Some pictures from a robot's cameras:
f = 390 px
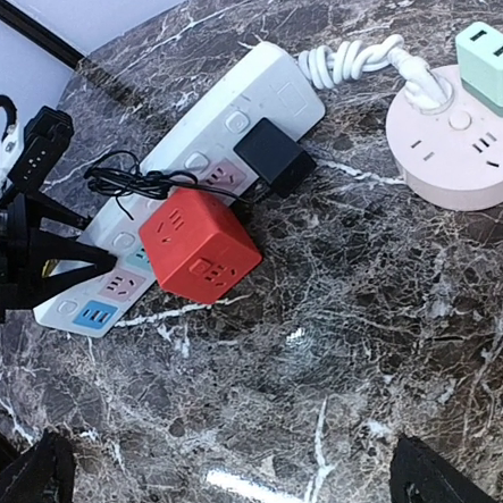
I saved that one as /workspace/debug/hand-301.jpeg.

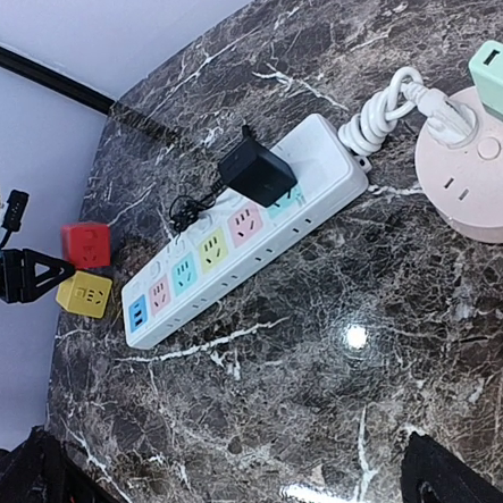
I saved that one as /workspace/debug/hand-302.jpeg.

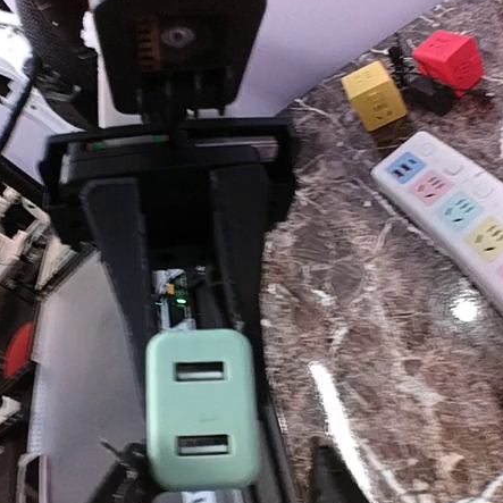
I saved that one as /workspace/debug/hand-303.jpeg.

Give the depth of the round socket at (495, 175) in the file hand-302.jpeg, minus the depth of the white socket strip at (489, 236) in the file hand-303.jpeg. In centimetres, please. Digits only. -8.1
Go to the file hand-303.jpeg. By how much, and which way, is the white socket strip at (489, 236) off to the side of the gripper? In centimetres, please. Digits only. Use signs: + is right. 19.8
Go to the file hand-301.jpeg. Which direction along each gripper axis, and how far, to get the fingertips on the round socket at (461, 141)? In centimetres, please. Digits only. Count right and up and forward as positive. (13.3, 6.9, 15.4)
